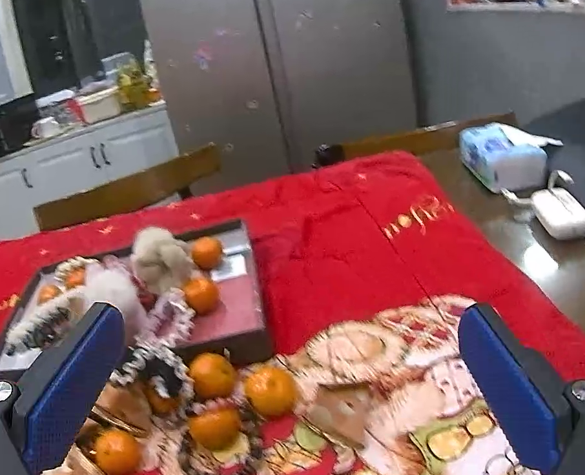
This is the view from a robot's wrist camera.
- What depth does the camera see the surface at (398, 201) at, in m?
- It's about 0.534 meters away.
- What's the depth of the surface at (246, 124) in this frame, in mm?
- I'd estimate 1362 millimeters.
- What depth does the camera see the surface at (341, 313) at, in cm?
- I'd estimate 37.7 centimeters.
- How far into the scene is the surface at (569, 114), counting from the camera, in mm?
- It's 566 millimeters away.
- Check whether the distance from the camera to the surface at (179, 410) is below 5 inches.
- no
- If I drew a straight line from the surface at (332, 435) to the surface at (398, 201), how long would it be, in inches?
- Looks like 14.0 inches.
